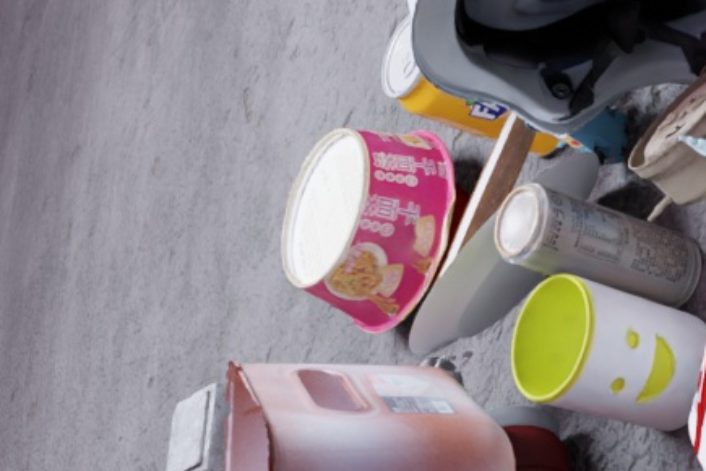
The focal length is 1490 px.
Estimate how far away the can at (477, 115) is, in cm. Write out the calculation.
Edges: (393, 31), (549, 155)
Actual size: about 15.4 cm
Apparent size = sqrt((549 - 393)^2 + (155 - 31)^2) = 199 px
Depth = focal length * actual size / apparent size = 1490 * 15.4 / 199 = 115.3 cm
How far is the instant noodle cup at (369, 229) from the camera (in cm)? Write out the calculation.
Edges: (370, 130), (370, 332)
Actual size: about 16.8 cm
Apparent size = 332 - 130 = 202 px
Depth = focal length * actual size / apparent size = 1490 * 16.8 / 202 = 123.9 cm
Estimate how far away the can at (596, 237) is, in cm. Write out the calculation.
Edges: (494, 215), (697, 284)
Actual size: about 14.0 cm
Apparent size = sqrt((697 - 494)^2 + (284 - 215)^2) = 214 px
Depth = focal length * actual size / apparent size = 1490 * 14.0 / 214 = 97.5 cm
